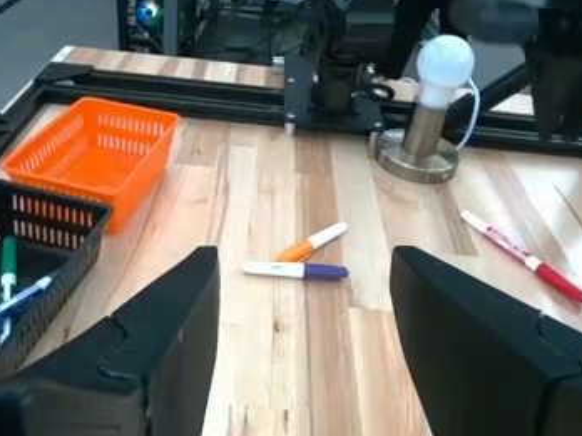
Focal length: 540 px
Where should a robot be, left or right of the round white bulb, to push it away from the side edge of the picture it's nearest? -> right
If this photo were cropped to just its left half, would most of the green marker near (10, 241) survive the crop? -> yes
From which side should air be blown at the round white bulb to move it toward the photo's middle, left or right? -> right
Suppose the picture is mirrored top-to-bottom. Is the red marker near (546, 273) then to the left or right of the green marker near (10, 241)? -> right
